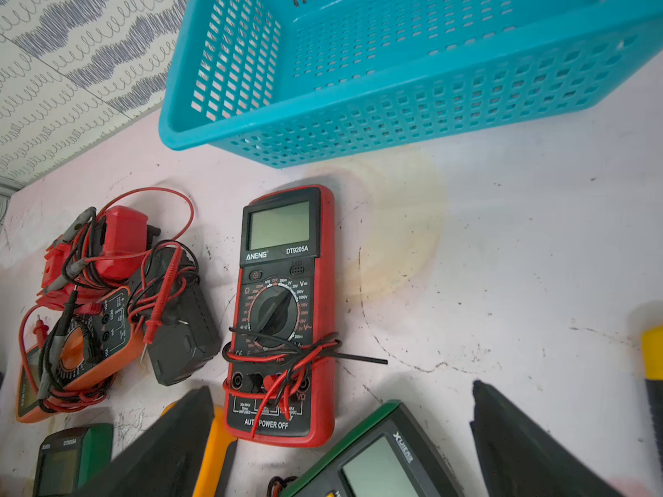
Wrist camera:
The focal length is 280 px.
Which has more distance from the camera: the point at (68, 193) or the point at (38, 338)? point at (68, 193)
What's the depth of the point at (263, 26) in this frame (mm)? Just the number. 322
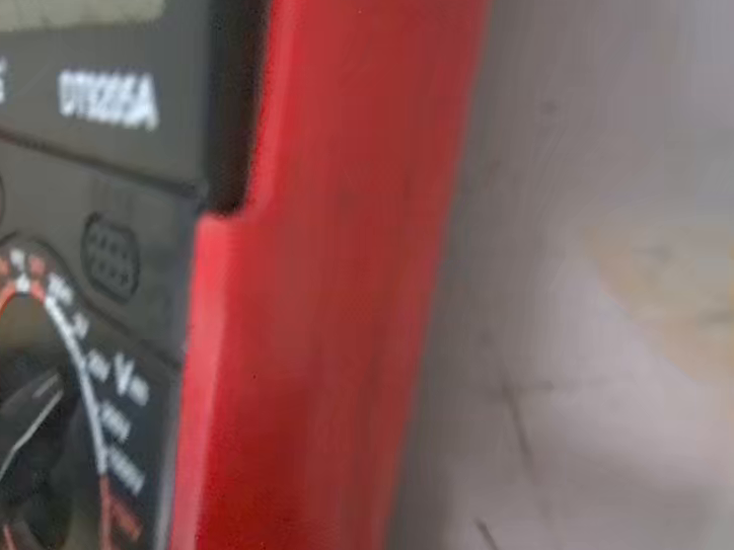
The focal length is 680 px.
What's the depth of the point at (608, 369) in this frame (mm)? Just the number. 79
